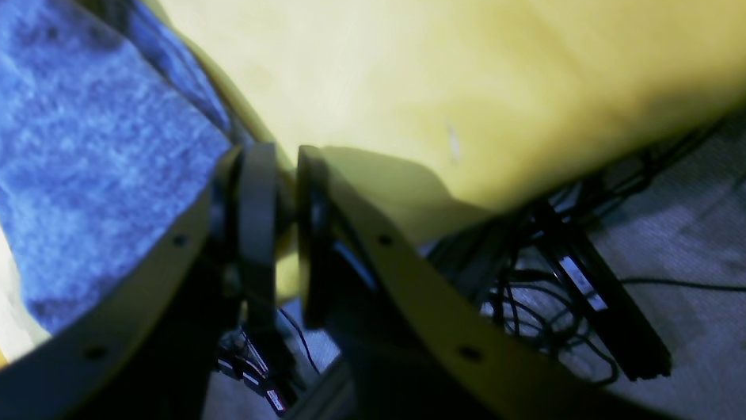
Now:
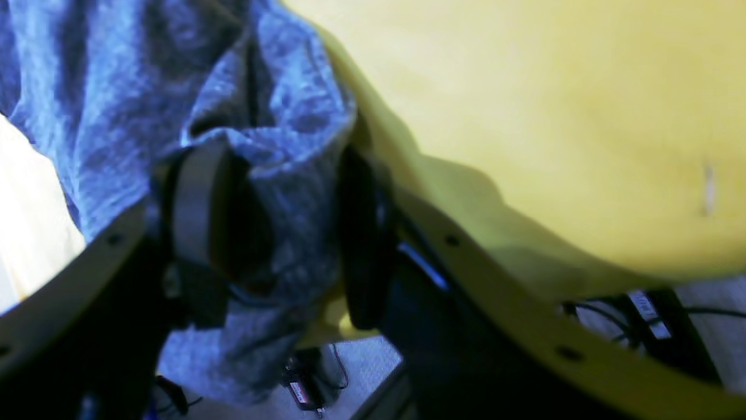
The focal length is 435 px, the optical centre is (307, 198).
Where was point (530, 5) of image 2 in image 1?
[335, 6]
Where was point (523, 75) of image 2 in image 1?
[339, 65]
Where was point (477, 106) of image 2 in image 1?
[312, 94]
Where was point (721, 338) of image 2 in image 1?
[659, 307]
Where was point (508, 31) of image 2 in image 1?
[323, 29]
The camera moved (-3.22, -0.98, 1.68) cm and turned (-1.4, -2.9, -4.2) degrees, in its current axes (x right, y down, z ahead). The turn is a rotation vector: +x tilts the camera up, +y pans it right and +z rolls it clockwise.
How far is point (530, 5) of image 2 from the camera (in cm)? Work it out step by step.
Same point in image 1: (335, 6)
Lens distortion: small
Corrected for the turn = (335, 6) rotated by (1.4, 2.9, 4.2) degrees = (372, -4)
Parallax in x = 372 - 530 = -158 px
Pixels from centre = 372 - 307 = 65 px
Depth = (focal length × move right - pixels from centre × move ahead) / parallax = (435 × (-3.22) - 65 × 1.68) / (-158) = (-1400.7 - 109.2) / (-158) = -1509.9 / (-158) = 9.6 cm
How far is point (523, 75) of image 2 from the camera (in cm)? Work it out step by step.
Same point in image 1: (339, 65)
Lens distortion: small
Corrected for the turn = (339, 65) rotated by (1.4, 2.9, 4.2) degrees = (372, 56)
Parallax in x = 372 - 523 = -151 px
Pixels from centre = 372 - 307 = 65 px
Depth = (focal length × move right - pixels from centre × move ahead) / parallax = (435 × (-3.22) - 65 × 1.68) / (-151) = (-1400.7 - 109.2) / (-151) = -1509.9 / (-151) = 10.0 cm
